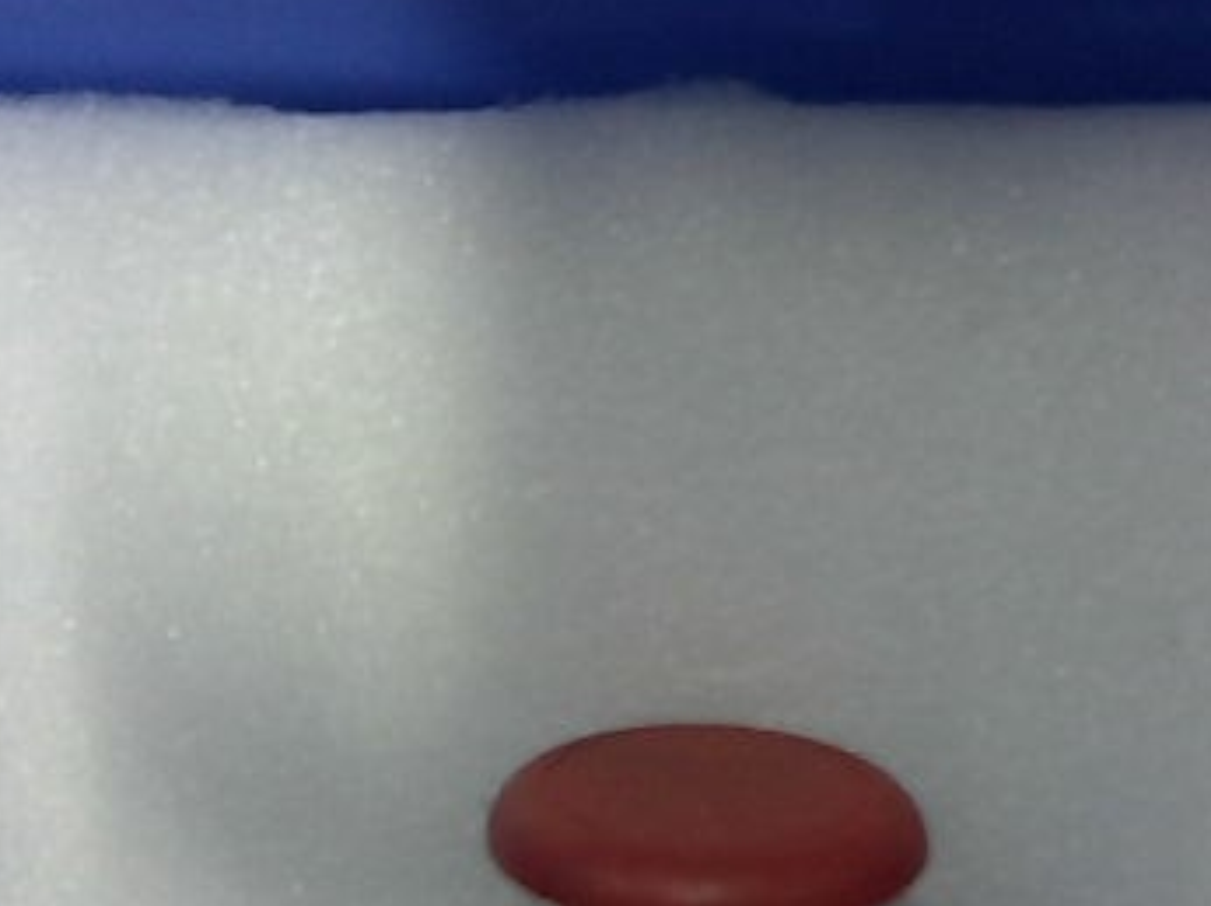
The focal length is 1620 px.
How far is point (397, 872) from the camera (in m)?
0.172
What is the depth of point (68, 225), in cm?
16.3
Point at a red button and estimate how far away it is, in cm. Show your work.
Location: (691, 848)
Edge pixels: (491, 848), (925, 848)
Apparent size = 925 − 491 = 434 px
True size ≈ 4.0 cm
Depth = focal length × true size / apparent size = 1620 × 4.0 / 434 = 14.9 cm
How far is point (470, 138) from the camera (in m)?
0.163
